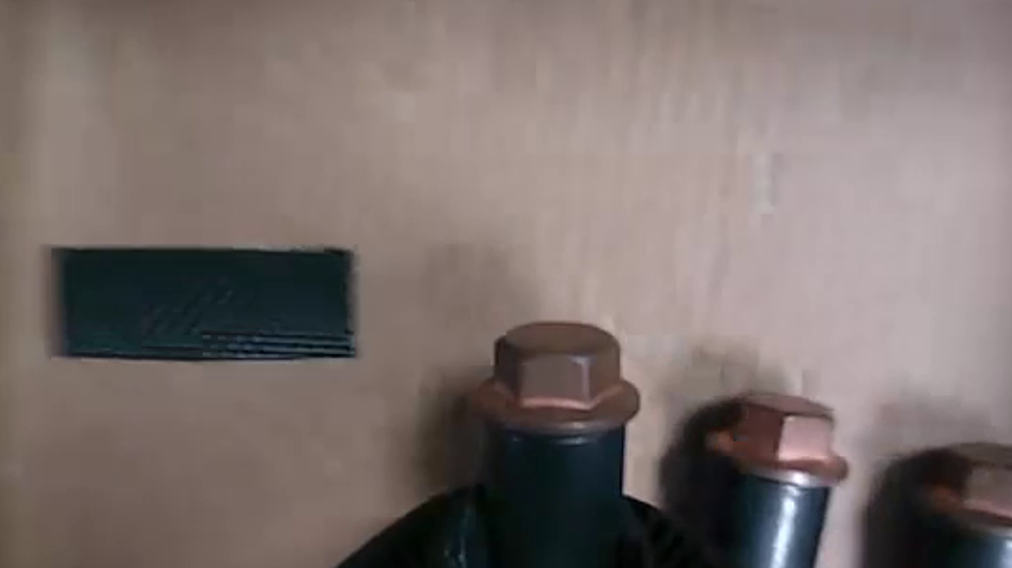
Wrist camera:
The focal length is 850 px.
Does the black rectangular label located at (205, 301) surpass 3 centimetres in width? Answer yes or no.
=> no
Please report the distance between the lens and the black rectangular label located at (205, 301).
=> Around 136 millimetres.
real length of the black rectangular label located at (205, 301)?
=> 49 millimetres or so.
